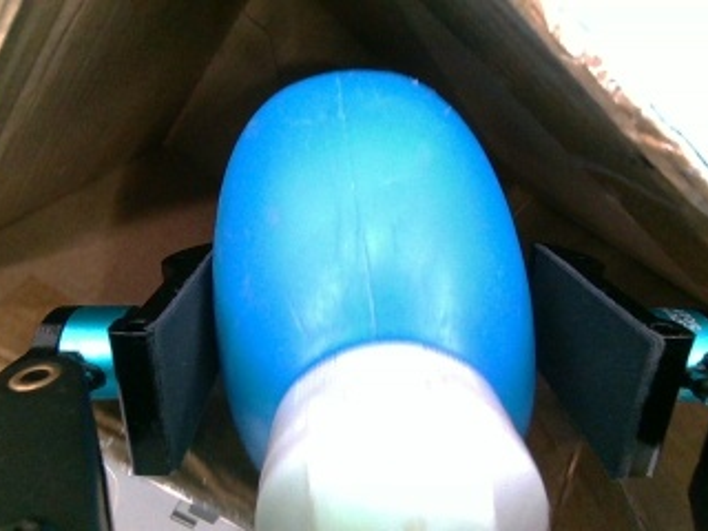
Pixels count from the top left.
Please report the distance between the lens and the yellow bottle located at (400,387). no yellow bottle in view
